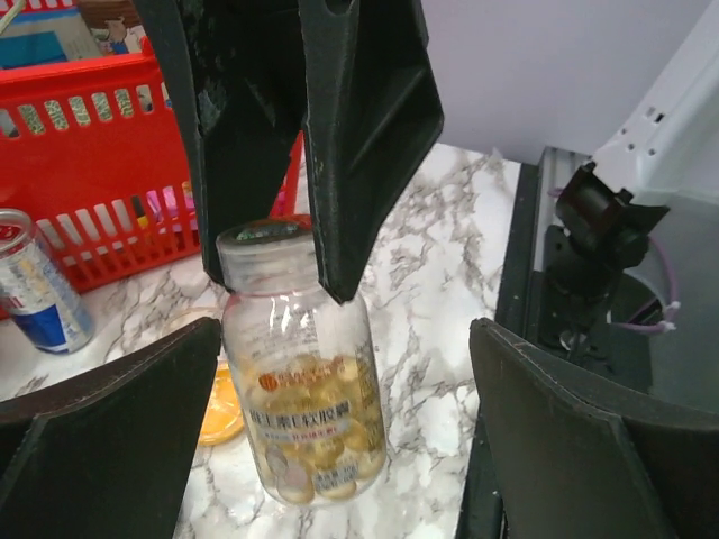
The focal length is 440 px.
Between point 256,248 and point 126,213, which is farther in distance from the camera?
point 126,213

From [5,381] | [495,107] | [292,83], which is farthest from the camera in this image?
[495,107]

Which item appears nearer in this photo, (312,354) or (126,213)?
(312,354)

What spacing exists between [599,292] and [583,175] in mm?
136

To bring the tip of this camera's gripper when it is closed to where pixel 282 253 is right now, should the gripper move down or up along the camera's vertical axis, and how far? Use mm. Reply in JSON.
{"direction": "up", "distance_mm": 25}

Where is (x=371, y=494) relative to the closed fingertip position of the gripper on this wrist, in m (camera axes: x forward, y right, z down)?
(0.197, 0.013, 0.155)

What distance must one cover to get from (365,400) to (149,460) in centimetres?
6.6

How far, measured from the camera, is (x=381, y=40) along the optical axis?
137mm

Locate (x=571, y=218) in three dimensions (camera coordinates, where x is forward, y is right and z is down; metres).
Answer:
(0.439, 0.209, -0.057)

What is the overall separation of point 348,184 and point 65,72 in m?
0.279

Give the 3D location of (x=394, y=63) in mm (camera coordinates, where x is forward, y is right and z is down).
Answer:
(143, 11, -69)

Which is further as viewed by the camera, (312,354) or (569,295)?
(569,295)

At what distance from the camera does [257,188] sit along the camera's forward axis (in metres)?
0.160

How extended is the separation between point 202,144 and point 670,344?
0.517 m

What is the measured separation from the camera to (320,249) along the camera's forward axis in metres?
0.126

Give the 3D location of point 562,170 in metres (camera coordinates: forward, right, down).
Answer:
(0.688, 0.314, -0.165)

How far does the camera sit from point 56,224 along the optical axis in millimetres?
378

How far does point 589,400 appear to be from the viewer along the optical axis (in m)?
0.080

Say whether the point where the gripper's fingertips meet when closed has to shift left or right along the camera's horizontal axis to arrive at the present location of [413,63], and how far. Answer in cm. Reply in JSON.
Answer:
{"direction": "right", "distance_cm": 2.3}

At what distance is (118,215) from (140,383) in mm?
367

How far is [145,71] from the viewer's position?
0.321 meters

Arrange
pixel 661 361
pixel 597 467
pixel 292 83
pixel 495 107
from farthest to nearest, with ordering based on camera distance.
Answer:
1. pixel 495 107
2. pixel 661 361
3. pixel 292 83
4. pixel 597 467

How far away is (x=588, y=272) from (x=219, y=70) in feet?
1.430

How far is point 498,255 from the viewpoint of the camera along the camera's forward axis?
1.789ft

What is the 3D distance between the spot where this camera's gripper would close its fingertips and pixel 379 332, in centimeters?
30.7

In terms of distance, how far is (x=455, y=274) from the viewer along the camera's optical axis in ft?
1.700

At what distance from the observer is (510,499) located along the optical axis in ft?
0.361
